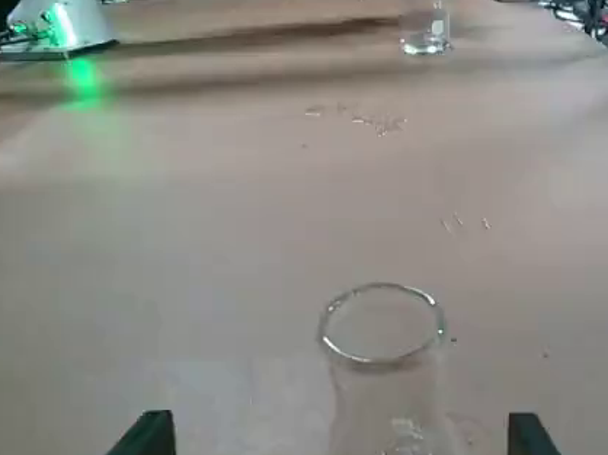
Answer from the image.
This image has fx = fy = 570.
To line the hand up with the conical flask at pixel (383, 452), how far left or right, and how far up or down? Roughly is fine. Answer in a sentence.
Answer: Along its own axes, the gripper should go toward the conical flask at pixel (383, 452) by 1 cm to the right and 8 cm down.
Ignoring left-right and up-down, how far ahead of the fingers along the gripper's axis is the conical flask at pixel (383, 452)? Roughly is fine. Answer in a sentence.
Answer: The forward distance from the fingertips along the gripper's axis to the conical flask at pixel (383, 452) is 12 cm.
